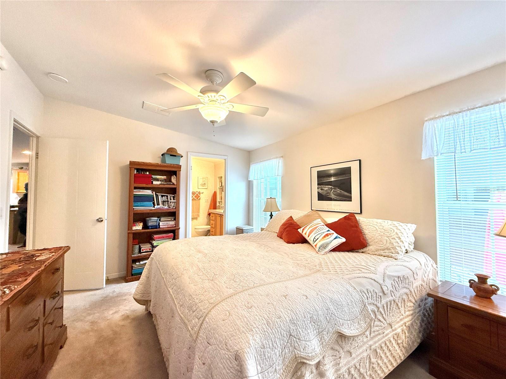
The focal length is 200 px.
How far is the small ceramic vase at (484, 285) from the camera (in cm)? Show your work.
Edge pixels: (474, 274), (492, 296)
True size ≈ 20.2 cm
Size in pixels = √((492 - 474)² + (296 - 274)²) = 28 px
Depth = focal length × true size / size in pixels = 200 × 20.2 / 28 = 144.3 cm
